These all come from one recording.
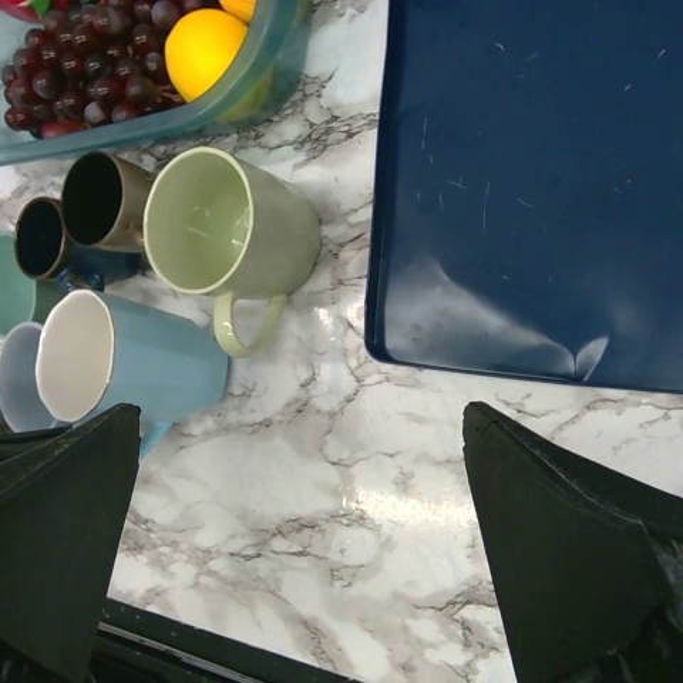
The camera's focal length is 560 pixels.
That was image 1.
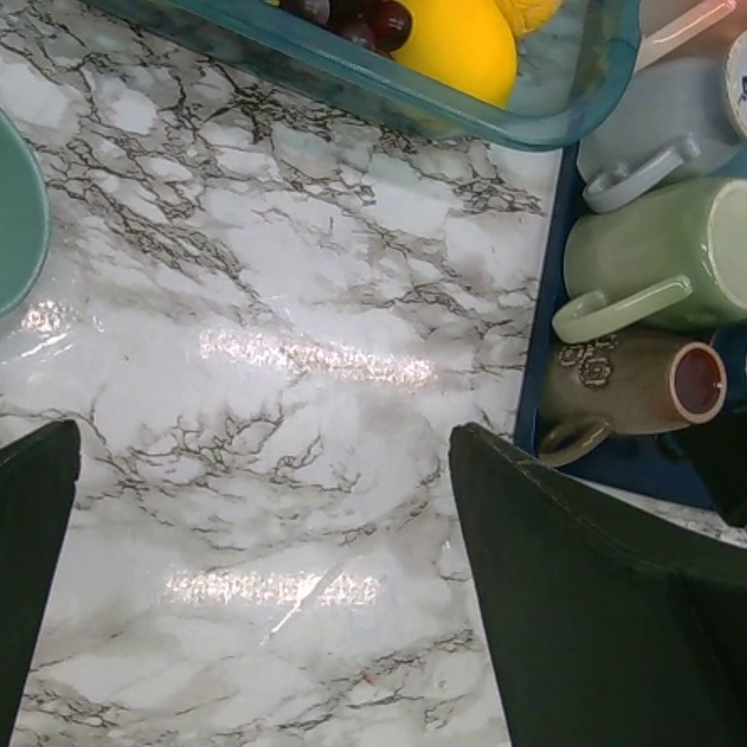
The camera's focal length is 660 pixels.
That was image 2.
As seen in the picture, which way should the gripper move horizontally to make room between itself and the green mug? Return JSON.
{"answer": "left"}
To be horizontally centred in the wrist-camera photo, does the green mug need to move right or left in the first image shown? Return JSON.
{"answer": "right"}
